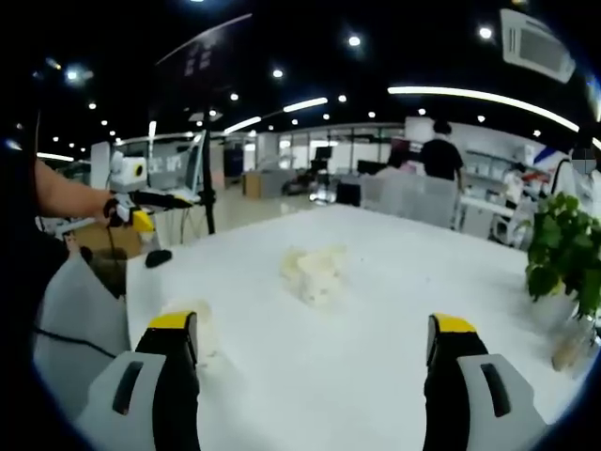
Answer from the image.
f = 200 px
What's the distance to the surface at (x=378, y=156) from the camera position in metres? Return JSON. -> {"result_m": 5.30}
What depth does the camera see the surface at (x=310, y=263) at in metres? Return JSON. -> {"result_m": 0.37}
I'm trying to figure out if the surface at (x=248, y=175) or the surface at (x=398, y=354) is closer to the camera. Which? Return JSON. -> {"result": "surface at (x=398, y=354)"}
